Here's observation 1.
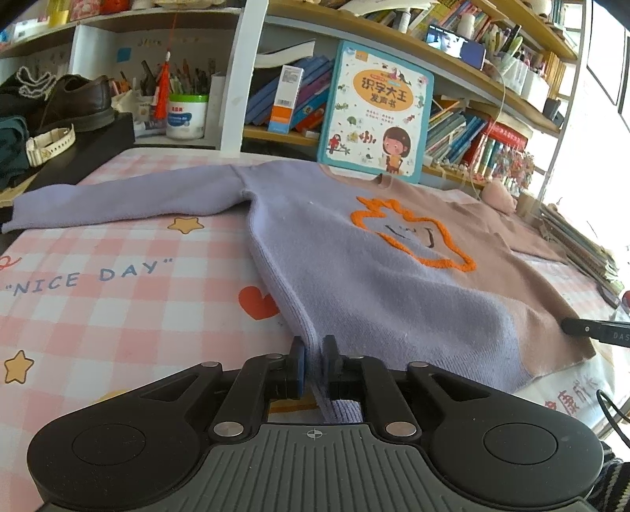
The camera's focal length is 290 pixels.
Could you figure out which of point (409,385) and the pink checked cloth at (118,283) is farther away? The pink checked cloth at (118,283) is further.
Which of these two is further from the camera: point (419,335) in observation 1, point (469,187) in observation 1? point (469,187) in observation 1
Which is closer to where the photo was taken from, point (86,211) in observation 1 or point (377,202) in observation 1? Point (86,211) in observation 1, by the look of it.
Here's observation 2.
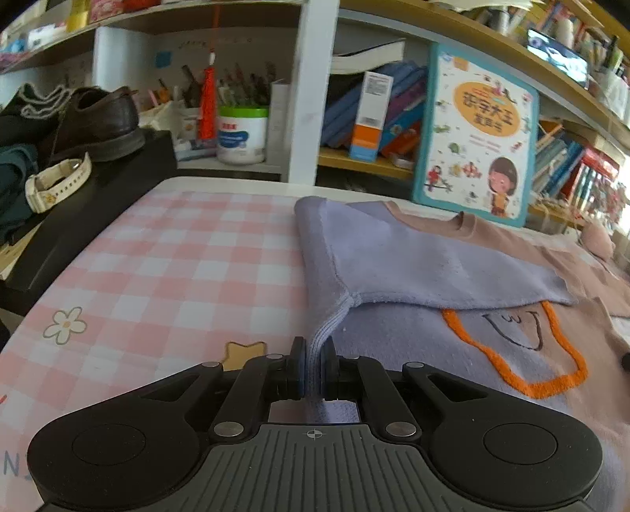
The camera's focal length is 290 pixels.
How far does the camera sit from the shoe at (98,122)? Roughly 25.3 cm.
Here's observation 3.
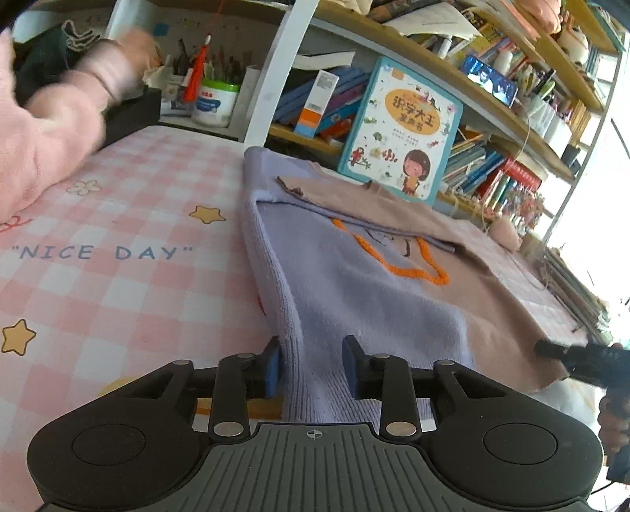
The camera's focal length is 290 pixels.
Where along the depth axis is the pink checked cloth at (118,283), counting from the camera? Roughly 15.6 cm.
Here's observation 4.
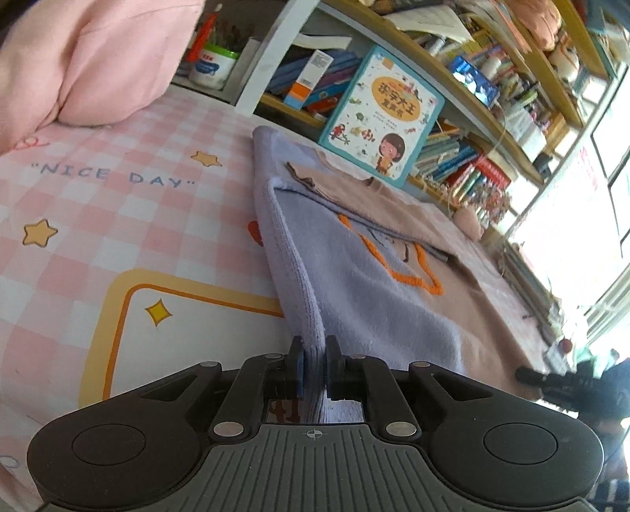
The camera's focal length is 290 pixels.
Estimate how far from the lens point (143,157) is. Approximately 22.2 cm.
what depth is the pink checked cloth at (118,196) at Roughly 17.3 cm.
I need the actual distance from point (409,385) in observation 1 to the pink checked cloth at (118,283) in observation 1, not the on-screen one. Best guess: 19.4 cm.
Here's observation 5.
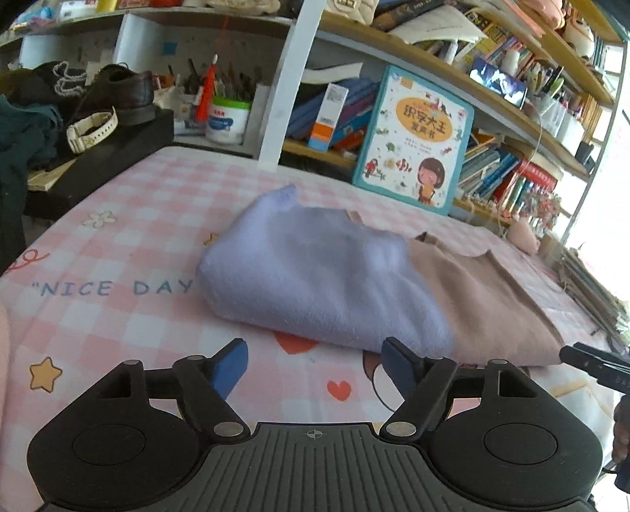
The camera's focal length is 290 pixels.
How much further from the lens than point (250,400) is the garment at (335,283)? That's about 5.4 cm.
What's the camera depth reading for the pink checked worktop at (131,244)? Estimated at 22.6 cm.
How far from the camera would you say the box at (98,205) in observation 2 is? I'd say 24.2 cm.
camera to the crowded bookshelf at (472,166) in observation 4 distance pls Roughly 77.2 cm.
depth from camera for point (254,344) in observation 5 Depth: 18.7 cm.
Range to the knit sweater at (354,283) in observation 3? It's roughly 21.2 cm from the lens.
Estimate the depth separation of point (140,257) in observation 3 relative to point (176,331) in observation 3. 3.1 cm farther.
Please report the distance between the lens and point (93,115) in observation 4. Roughly 19.7 cm from the viewpoint.
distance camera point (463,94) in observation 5 Its depth is about 57.0 cm.
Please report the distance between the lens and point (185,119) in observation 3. I'd estimate 52.4 cm.
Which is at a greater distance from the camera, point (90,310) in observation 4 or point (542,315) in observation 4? Point (542,315) in observation 4 sits farther back.
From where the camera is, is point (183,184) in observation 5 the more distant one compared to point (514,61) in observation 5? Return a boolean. false
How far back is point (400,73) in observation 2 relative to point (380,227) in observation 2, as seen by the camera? Depth difference is 10.4 cm.
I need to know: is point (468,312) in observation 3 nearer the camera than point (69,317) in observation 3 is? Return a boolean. false
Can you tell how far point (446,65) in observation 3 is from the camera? Around 46.0 cm.
